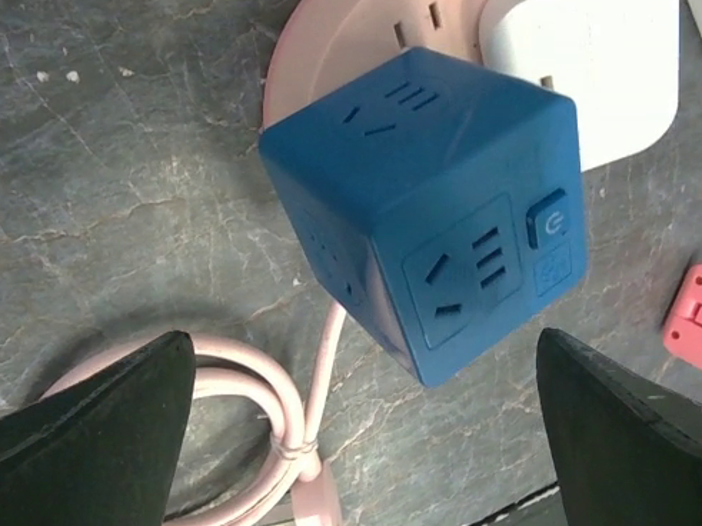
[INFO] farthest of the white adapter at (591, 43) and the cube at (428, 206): white adapter
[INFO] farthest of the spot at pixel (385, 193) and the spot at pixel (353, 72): spot at pixel (353, 72)
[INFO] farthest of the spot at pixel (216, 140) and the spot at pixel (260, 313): spot at pixel (260, 313)
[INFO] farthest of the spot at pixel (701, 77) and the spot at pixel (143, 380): spot at pixel (701, 77)
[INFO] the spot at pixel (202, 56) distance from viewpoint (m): 0.180
